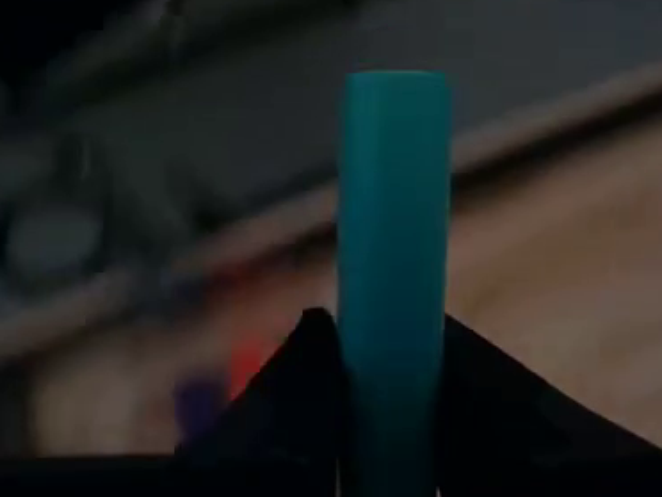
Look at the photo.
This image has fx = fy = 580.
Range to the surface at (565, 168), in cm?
Approx. 40.2 cm
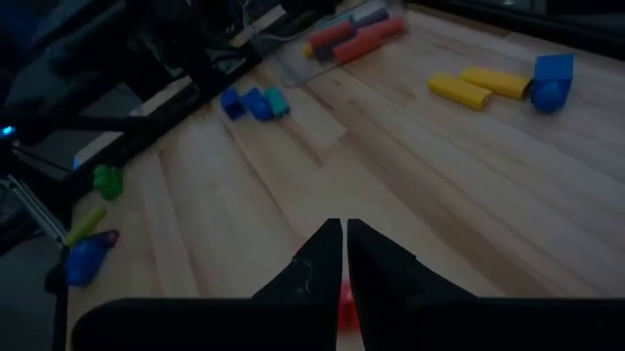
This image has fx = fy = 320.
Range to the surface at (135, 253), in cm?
Approx. 46.4 cm
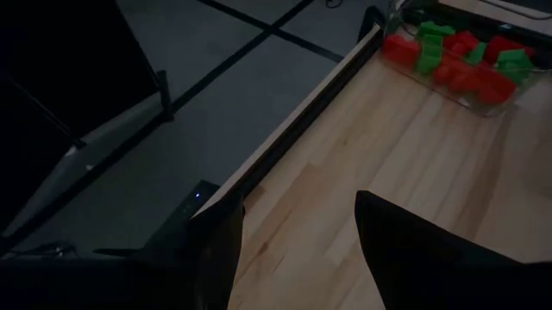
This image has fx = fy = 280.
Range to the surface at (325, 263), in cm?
Approx. 35.0 cm
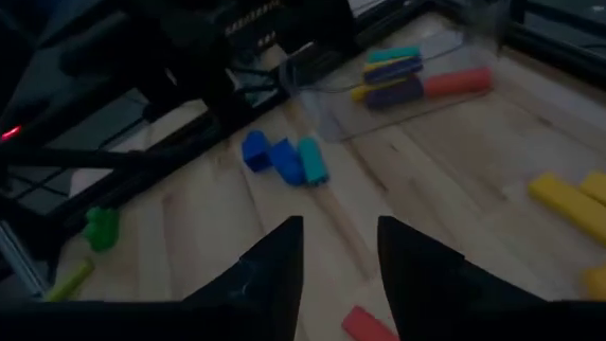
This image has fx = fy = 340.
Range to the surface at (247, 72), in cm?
Approx. 58.1 cm
